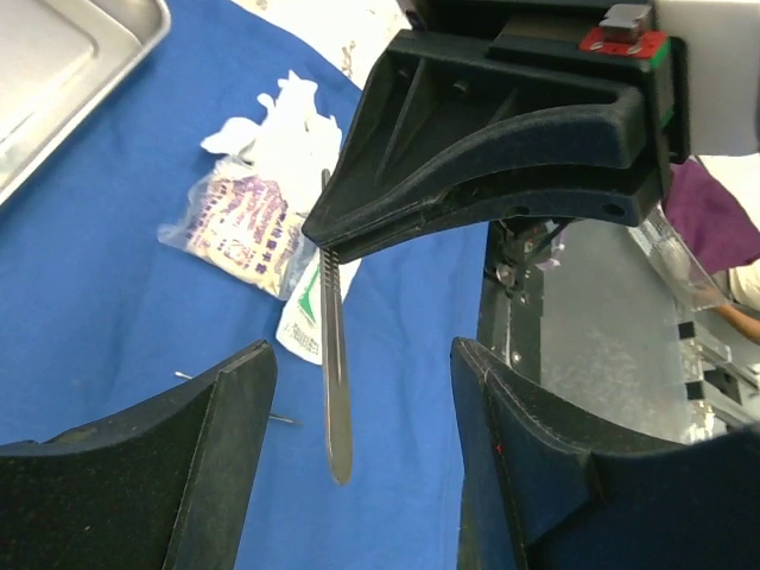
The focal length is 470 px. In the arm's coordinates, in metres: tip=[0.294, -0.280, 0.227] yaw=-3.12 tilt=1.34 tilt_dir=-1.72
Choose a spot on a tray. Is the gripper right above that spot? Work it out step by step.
Tray: pixel (69, 50)
Where the gripper would land: (333, 361)
Offset right in the picture ≈ -0.123 m
Offset up in the picture ≈ 0.243 m
Picture right, in the arm's axes = (cos(yaw), sin(yaw)) = (cos(-3.12), sin(-3.12)) = (-1.000, -0.022)
Picture up, in the arm's axes = (-sin(yaw), cos(yaw)) = (0.022, -1.000)
Move = offset right × picture right + offset up × picture up = -0.123 × (-1.000, -0.022) + 0.243 × (0.022, -1.000) = (0.128, -0.240) m
New position = tip + move = (0.294, -0.280) + (0.128, -0.240) = (0.422, -0.520) m
Length of the move = √(0.128² + (-0.240)²) = 0.272 m
Lined up (within 0.02 m)? 0.272 ≥ 0.02, so no
